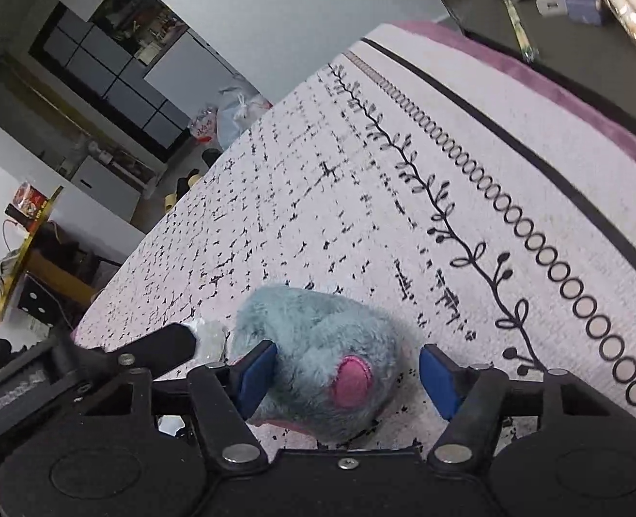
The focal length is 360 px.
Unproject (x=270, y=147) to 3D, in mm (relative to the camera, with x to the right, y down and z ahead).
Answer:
(-60, -136, 430)

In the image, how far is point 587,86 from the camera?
0.625 ft

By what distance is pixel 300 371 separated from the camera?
0.13 meters

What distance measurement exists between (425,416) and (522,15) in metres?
0.42

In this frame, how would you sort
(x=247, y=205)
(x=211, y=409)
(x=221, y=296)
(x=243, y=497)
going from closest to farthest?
(x=243, y=497) < (x=211, y=409) < (x=221, y=296) < (x=247, y=205)

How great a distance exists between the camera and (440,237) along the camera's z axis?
0.19 metres

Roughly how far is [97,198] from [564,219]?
308.0 centimetres

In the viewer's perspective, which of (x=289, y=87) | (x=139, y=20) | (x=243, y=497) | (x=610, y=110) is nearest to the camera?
(x=243, y=497)

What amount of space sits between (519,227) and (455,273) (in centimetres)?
4.0

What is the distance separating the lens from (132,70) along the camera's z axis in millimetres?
2562

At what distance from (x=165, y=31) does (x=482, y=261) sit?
2.98 metres

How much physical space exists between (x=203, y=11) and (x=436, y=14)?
91.2 cm

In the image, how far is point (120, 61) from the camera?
247.8 centimetres

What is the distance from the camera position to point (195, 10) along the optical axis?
1.06m

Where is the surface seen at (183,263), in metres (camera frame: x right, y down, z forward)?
(-0.168, 0.006, 0.432)

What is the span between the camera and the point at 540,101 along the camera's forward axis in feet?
0.59

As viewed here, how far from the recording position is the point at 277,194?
1.177ft

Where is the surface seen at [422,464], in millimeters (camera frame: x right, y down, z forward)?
(17, 36, 53)

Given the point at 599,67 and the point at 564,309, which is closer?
the point at 564,309

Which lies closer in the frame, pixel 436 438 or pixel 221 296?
pixel 436 438

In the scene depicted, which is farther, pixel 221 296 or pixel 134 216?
pixel 134 216

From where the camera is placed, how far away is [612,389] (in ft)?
0.30

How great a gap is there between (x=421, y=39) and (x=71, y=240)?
185.9cm
